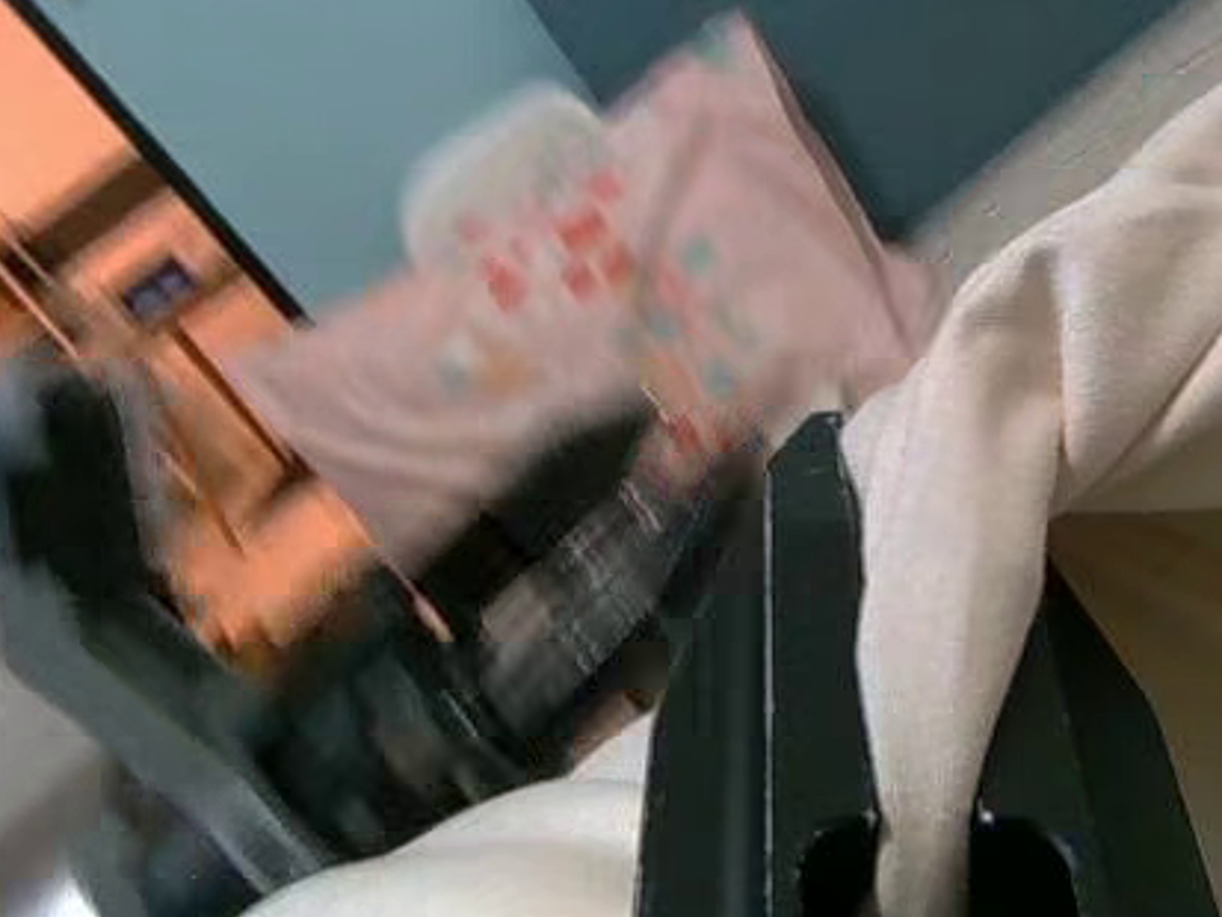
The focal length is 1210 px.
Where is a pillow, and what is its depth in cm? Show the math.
Location: (699, 267)
Edges: (359, 512), (838, 175)
Span in the image = sqrt((838 - 359)^2 + (512 - 175)^2) = 586 px
Real span: about 57.8 cm
Distance from the camera = focal length * real span / span in the image = 1210 * 57.8 / 586 = 119.3 cm
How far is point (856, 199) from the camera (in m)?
1.187
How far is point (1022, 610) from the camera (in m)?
0.070
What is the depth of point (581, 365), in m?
1.106
